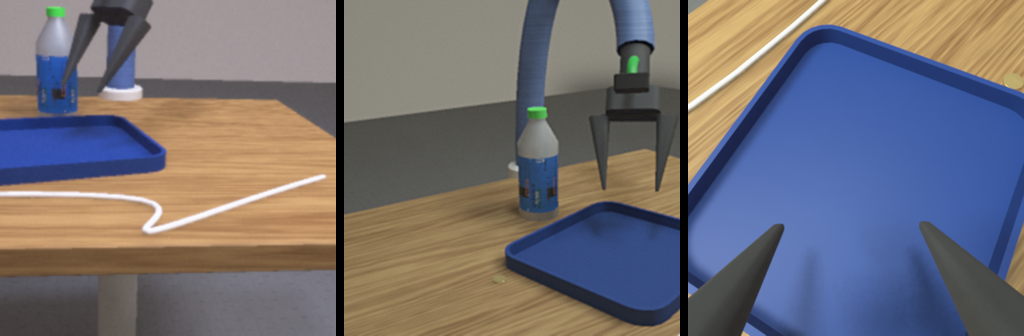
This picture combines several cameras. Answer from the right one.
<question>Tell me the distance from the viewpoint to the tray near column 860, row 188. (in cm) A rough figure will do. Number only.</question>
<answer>22</answer>
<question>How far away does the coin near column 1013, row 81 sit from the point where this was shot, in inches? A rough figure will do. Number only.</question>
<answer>10</answer>
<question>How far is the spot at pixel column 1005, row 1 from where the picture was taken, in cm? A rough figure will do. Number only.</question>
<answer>29</answer>
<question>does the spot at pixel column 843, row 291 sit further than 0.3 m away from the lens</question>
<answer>no</answer>
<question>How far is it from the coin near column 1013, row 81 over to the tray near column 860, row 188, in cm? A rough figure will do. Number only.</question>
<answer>18</answer>
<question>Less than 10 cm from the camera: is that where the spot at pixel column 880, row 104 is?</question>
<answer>no</answer>
